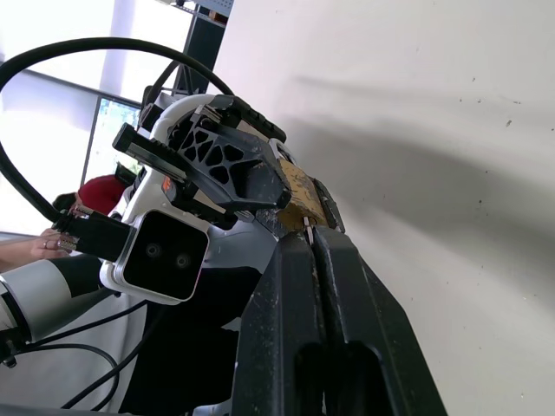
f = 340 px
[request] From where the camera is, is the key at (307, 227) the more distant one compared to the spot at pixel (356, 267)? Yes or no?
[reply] Yes
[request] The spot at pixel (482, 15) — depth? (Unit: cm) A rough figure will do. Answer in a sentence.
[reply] The camera sees the spot at pixel (482, 15) at a depth of 17 cm.
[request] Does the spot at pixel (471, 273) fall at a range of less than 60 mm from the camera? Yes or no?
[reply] No
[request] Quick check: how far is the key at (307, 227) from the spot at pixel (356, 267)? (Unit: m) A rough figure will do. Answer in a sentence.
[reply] Between the key at (307, 227) and the spot at pixel (356, 267), the distance is 0.03 m.
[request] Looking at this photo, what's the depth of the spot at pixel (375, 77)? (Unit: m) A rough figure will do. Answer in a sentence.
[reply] From the lens, the spot at pixel (375, 77) is about 0.23 m away.
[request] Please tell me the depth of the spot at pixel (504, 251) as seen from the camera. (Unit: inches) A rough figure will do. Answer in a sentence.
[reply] The camera is separated from the spot at pixel (504, 251) by 6 in.
